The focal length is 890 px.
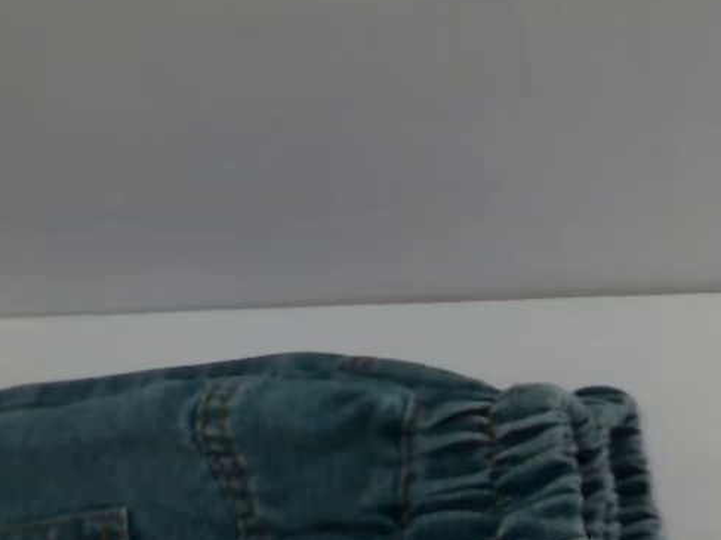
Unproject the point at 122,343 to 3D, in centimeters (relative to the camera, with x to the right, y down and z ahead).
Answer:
(-10.5, 3.3, 39.2)

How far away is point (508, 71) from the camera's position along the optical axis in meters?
0.306

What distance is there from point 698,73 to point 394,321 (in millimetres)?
149

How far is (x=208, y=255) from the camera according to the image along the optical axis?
15.12 inches

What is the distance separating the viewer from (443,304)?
0.379 m

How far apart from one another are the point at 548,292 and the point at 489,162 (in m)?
0.074

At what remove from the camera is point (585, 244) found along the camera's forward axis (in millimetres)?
361

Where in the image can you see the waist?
[552,502]

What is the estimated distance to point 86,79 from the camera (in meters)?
0.330

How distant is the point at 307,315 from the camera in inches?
15.12

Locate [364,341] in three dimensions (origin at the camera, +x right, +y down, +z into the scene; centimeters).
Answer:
(0.2, 2.9, 36.7)

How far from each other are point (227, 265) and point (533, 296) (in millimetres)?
132

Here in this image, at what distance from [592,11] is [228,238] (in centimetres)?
17.0

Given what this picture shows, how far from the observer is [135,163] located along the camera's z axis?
13.97 inches

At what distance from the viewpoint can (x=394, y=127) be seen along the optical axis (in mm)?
326
